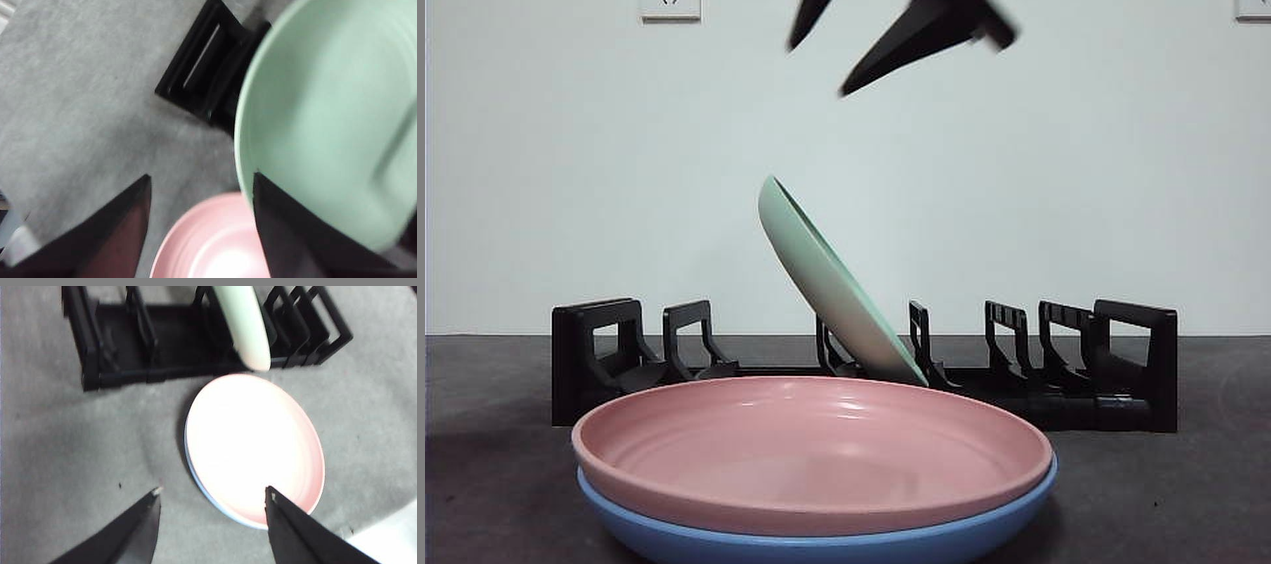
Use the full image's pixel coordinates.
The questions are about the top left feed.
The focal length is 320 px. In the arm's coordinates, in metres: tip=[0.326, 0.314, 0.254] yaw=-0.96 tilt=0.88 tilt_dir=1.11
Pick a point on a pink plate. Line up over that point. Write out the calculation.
Pink plate: at (209, 242)
Going straight down, the gripper lands at: (315, 213)
Offset right in the image: about -0.106 m
Offset up in the image: about -0.027 m
Image right, in the arm's axes = (cos(yaw), sin(yaw)) = (cos(-0.96), sin(-0.96)) = (0.574, -0.819)
Image up, in the arm's axes = (-sin(yaw), cos(yaw)) = (0.819, 0.574)
Move = offset right * image right + offset up * image up = -0.106 * (0.574, -0.819) + (-0.027) * (0.819, 0.574) = (-0.083, 0.071) m
Goal = tip + move = (0.326, 0.314) + (-0.083, 0.071) = (0.243, 0.385) m
Length of the move = sqrt((-0.083)^2 + 0.071^2) = 0.109 m
Lined up already (within 0.02 m)? 0.109 >= 0.02, so no
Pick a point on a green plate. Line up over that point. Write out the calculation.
Green plate: at (336, 110)
Going straight down, the gripper lands at: (315, 213)
Offset right in the image: about 0.039 m
Offset up in the image: about 0.070 m
Image right, in the arm's axes = (cos(yaw), sin(yaw)) = (cos(-0.96), sin(-0.96)) = (0.574, -0.819)
Image up, in the arm's axes = (-sin(yaw), cos(yaw)) = (0.819, 0.574)
Move = offset right * image right + offset up * image up = 0.039 * (0.574, -0.819) + 0.070 * (0.819, 0.574) = (0.080, 0.008) m
Goal = tip + move = (0.326, 0.314) + (0.080, 0.008) = (0.406, 0.322) m
Length of the move = sqrt(0.080^2 + 0.008^2) = 0.080 m
Lined up already (within 0.02 m)? 0.080 >= 0.02, so no
